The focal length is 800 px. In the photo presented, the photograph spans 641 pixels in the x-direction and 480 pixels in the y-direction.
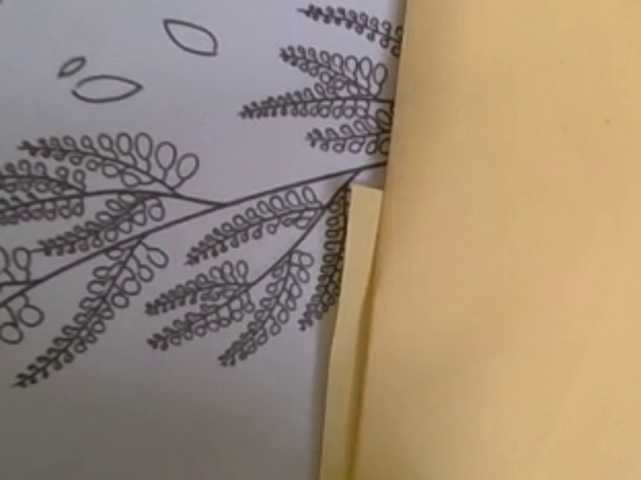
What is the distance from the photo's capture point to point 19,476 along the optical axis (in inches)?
3.00

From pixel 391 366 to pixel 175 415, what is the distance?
0.080 feet

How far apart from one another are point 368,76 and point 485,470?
49mm

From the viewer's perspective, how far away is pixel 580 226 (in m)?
0.103

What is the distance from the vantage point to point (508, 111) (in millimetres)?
99

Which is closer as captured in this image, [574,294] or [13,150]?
[13,150]

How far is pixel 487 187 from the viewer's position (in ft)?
0.320

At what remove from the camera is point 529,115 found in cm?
10.0

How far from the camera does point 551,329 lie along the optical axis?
101 mm

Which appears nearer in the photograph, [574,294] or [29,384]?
[29,384]

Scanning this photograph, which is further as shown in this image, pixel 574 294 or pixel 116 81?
pixel 574 294

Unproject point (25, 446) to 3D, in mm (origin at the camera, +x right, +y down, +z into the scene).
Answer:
(-27, 19, 77)

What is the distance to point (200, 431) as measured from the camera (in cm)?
8.3

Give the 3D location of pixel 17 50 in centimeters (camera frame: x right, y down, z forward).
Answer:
(-2.7, -1.7, 7.9)

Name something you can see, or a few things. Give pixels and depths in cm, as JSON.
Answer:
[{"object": "paper", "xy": [615, 224], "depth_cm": 10.6}]

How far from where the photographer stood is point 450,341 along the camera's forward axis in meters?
0.094

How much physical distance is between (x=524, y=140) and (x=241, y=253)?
0.039 metres
